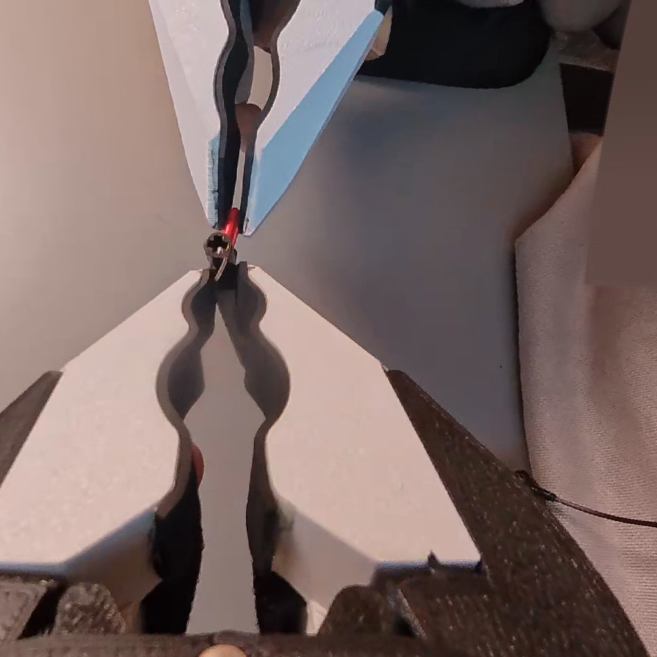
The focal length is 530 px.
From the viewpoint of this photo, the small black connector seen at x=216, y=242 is 5.7 inches away.
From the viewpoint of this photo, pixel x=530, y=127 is 12.5 inches away.
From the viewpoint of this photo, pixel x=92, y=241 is 8.3 inches away.
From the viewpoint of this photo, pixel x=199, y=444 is 7.7 inches away.
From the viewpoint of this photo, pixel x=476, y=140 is 11.9 inches away.
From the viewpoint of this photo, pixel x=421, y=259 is 10.3 inches away.
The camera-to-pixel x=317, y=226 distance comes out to 9.8 inches.
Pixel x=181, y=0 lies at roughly 5.2 inches from the camera.
